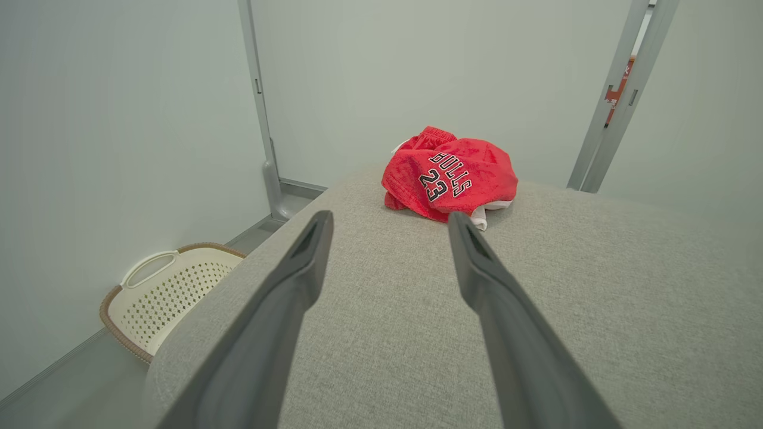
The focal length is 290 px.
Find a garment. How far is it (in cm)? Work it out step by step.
Location: (450, 176)
Edge pixels: (389, 161), (515, 195)
Size in the image = √((515 − 389)² + (195 − 161)²) = 131 px
True size ≈ 16.9 cm
Distance = focal length × true size ÷ size in the image = 290 × 16.9 ÷ 131 = 37.4 cm
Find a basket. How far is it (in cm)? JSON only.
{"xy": [166, 292], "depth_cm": 63.4}
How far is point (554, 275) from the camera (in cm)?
29.9
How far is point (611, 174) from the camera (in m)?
0.727
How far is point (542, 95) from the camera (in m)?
0.705
